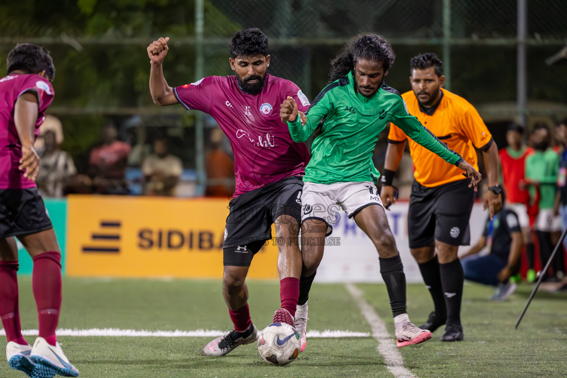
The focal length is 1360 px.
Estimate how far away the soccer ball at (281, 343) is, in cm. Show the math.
Endpoints: (257, 343), (300, 343)
Real size ~ 25.9 cm
Size in pixels = 300 - 257 = 43 px
Depth = focal length * real size / size in pixels = 1360 * 25.9 / 43 = 819.2 cm
